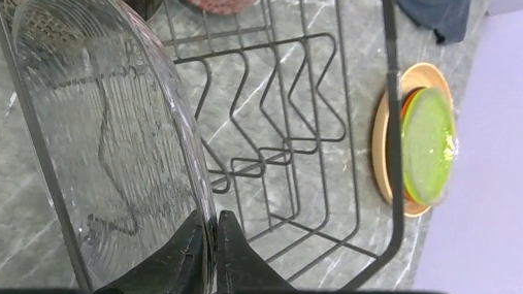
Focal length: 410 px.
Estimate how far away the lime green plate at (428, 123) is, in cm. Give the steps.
True size ≈ 15.1 cm
Edges: (428, 88), (428, 203)
Apparent size = 203 - 88 = 115 px
Depth = focal length × true size / apparent size = 410 × 15.1 / 115 = 53.8 cm
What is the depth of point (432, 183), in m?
0.545
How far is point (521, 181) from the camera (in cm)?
59.5
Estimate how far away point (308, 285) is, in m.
0.447
